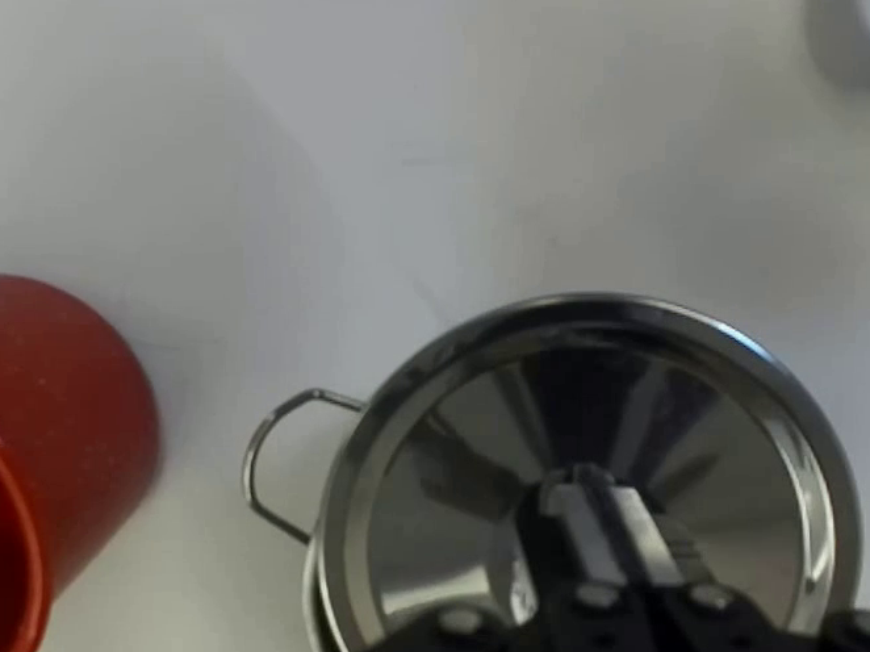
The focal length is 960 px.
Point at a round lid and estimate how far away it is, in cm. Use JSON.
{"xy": [609, 381], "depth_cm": 17.6}
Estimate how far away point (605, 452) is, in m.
0.179
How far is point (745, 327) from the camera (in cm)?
23.4
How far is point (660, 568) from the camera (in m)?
0.140
